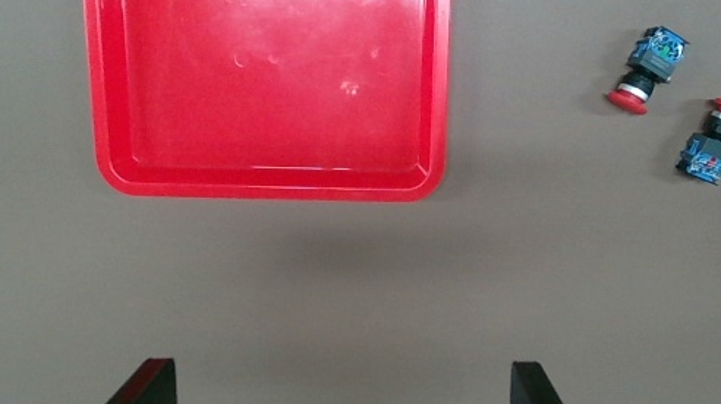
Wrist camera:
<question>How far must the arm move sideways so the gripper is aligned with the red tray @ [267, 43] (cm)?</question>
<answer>9.9 centimeters left</answer>
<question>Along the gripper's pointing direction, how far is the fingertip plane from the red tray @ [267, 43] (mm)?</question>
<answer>393 millimeters</answer>
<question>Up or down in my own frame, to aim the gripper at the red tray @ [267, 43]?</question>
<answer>up</answer>
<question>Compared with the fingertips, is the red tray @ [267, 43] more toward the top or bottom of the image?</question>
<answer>top</answer>
